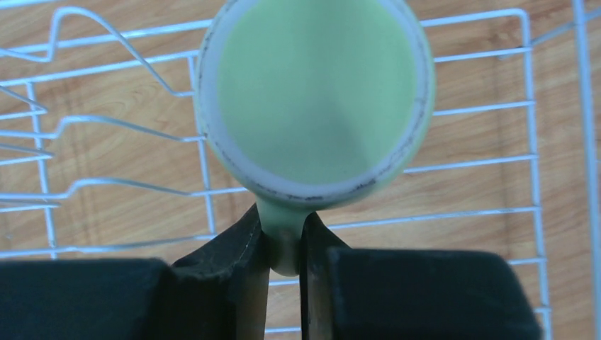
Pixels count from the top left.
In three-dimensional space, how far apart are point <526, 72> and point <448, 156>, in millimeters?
70
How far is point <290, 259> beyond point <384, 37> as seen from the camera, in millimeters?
36
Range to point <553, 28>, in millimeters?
188
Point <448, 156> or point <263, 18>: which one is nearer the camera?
point <263, 18>
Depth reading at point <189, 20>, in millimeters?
205
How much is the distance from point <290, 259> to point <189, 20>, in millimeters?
177
